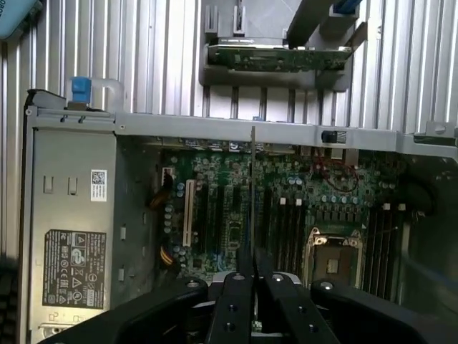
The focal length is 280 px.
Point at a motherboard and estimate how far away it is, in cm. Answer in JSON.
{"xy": [315, 200], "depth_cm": 37.5}
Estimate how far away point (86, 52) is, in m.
0.383
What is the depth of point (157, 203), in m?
0.310
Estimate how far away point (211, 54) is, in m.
0.334
